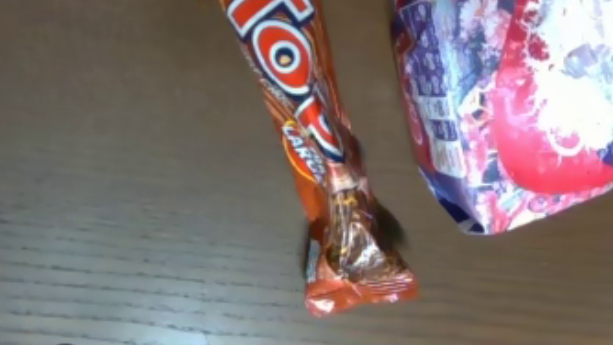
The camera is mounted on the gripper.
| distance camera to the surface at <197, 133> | 268 millimeters |
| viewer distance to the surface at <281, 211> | 282 millimeters |
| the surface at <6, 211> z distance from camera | 259 millimeters |
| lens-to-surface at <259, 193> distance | 278 millimeters |
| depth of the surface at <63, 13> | 249 millimeters |
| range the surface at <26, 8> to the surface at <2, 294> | 119 millimeters |
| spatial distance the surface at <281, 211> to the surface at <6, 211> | 114 millimeters |
